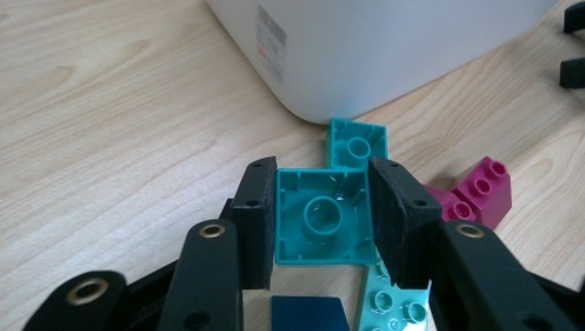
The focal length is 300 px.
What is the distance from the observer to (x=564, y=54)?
26.2 centimetres

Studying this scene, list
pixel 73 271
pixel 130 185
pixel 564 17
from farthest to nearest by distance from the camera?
pixel 564 17, pixel 130 185, pixel 73 271

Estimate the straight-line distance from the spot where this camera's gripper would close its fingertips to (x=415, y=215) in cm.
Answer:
4.5

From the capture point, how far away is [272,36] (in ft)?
0.479

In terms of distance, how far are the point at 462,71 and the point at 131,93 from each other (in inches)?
9.53

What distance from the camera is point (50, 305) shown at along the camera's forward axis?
5.1 cm

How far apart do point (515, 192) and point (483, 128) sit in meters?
0.048

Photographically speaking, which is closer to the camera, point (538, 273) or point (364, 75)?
point (364, 75)

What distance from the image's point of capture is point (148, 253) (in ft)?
0.478

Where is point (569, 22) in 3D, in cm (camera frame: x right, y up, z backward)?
(25.2, 13.0, -27.1)

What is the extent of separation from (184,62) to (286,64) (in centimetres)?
9.0

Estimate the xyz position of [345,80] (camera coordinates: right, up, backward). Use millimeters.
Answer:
(26, 41, -143)

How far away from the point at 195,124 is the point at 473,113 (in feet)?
0.638

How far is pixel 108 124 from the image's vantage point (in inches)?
6.81

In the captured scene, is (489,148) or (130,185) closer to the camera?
(130,185)

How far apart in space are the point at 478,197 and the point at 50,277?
208 mm

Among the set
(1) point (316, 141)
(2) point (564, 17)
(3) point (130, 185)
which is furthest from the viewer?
(2) point (564, 17)

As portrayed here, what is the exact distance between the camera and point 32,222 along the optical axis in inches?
5.68

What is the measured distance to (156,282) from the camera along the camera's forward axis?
65 millimetres

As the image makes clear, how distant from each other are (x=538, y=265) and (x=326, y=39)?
17.4 centimetres

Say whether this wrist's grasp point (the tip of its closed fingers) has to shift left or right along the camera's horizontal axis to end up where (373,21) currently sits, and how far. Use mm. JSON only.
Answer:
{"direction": "right", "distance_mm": 20}

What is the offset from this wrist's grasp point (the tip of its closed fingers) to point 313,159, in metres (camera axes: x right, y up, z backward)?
(0.003, 0.010, -0.069)

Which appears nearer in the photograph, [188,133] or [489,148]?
[188,133]

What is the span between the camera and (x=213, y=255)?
0.062 metres

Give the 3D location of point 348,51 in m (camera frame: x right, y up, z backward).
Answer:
(0.024, 0.048, -0.126)

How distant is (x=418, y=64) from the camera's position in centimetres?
16.7

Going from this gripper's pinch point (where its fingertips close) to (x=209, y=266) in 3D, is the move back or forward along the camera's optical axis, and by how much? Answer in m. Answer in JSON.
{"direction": "back", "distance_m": 0.053}
